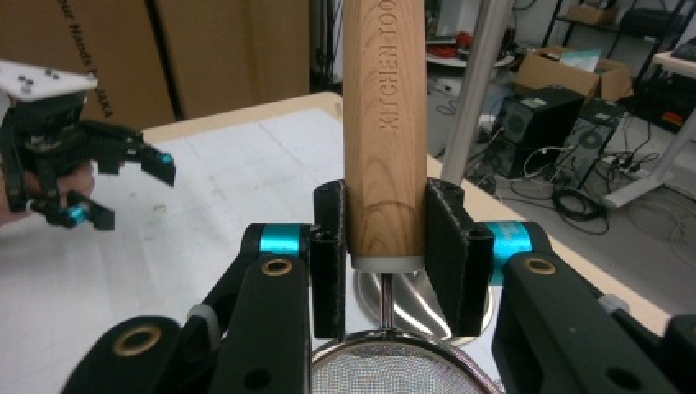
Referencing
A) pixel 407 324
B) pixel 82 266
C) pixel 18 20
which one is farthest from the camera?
pixel 18 20

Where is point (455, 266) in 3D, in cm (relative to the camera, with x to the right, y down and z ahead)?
(2.4, 1.6, 7.9)

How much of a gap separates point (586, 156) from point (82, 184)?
174.5cm

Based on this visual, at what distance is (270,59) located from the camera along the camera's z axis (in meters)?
1.910

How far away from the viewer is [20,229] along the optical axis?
0.419m

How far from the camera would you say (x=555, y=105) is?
1509 mm

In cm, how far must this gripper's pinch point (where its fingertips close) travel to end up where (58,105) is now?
32.8

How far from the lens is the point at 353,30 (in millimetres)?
103

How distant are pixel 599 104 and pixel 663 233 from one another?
60.3cm

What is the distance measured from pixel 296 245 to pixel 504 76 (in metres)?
3.143

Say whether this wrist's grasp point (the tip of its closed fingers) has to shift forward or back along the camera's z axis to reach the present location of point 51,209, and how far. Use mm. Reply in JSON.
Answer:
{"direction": "forward", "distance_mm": 170}

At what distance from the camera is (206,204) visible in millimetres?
469

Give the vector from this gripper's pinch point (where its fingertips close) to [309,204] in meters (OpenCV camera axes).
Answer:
(-0.060, 0.004, 0.365)

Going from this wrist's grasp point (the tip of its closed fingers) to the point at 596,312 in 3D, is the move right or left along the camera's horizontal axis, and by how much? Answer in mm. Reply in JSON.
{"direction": "right", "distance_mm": 29}

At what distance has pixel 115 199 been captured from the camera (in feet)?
1.539

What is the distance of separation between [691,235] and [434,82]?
5.667 ft

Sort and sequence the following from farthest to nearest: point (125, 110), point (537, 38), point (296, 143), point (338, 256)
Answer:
point (537, 38) → point (125, 110) → point (296, 143) → point (338, 256)

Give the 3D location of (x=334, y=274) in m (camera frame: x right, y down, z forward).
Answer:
(-0.003, 0.017, 0.077)

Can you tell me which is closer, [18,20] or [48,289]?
[48,289]

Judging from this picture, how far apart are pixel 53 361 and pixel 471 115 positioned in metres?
0.403

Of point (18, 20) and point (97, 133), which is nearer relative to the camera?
point (97, 133)

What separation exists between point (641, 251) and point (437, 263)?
5.530 ft

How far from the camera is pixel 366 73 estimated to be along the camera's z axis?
100 millimetres

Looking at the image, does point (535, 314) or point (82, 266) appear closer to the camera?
point (535, 314)

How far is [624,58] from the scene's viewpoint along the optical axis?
7.970 ft

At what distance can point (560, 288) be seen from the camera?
2.38 inches

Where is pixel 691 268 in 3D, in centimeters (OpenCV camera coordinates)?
(126.0, 26.3, 129.9)
